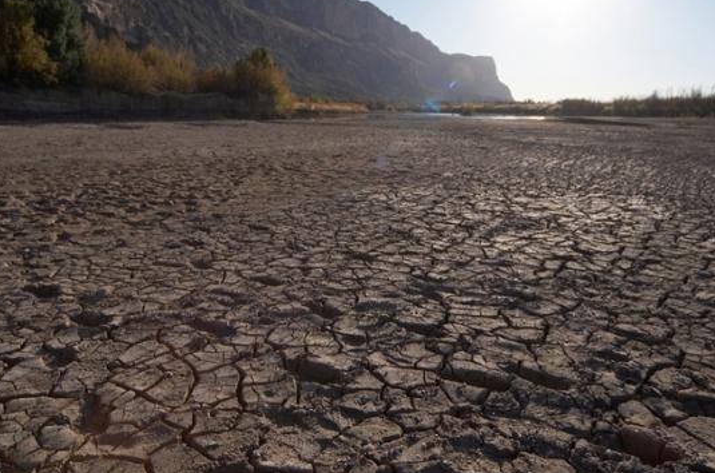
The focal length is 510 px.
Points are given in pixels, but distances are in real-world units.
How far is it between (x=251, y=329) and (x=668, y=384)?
195 centimetres

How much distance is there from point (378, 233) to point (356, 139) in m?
10.8

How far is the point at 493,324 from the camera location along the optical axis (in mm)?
2852

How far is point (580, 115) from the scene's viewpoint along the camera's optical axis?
4000 centimetres

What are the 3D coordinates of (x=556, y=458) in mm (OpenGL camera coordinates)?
(681, -761, -1831)

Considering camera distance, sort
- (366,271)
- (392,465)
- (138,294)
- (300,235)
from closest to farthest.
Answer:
(392,465), (138,294), (366,271), (300,235)

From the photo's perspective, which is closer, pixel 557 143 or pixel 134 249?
pixel 134 249

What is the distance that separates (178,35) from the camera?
221 feet

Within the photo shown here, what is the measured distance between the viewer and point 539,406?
212 cm

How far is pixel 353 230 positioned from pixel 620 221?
9.35 feet

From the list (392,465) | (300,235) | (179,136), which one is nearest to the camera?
(392,465)

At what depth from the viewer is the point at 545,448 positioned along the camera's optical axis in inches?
74.1

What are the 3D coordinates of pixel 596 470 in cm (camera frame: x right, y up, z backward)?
(79, -78, -179)

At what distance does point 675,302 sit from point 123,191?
557 centimetres

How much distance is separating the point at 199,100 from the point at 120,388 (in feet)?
77.3

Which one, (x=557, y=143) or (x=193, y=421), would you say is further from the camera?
(x=557, y=143)

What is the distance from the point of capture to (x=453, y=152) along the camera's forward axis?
11894 mm

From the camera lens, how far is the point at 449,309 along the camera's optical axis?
3.02 metres

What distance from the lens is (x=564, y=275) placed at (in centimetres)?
369

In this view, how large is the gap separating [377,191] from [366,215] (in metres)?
1.42

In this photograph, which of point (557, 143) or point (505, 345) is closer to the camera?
point (505, 345)

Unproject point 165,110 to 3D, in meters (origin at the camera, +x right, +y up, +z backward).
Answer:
(-8.56, 5.62, -21.93)

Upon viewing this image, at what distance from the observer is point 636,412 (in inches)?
83.4
